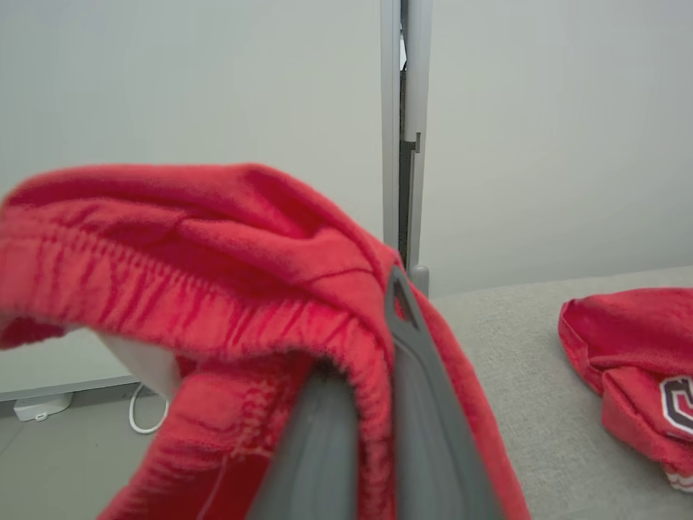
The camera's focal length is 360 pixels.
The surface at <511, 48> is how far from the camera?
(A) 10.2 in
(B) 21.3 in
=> B
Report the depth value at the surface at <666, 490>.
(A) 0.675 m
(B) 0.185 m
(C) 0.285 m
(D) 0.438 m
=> B
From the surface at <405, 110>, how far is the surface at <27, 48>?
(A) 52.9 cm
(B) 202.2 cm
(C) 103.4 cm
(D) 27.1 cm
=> A
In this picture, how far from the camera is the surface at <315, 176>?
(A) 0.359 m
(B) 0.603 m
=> B
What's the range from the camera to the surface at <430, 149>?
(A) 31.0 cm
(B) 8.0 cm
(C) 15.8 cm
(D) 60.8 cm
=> D
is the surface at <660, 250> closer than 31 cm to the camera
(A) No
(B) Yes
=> A
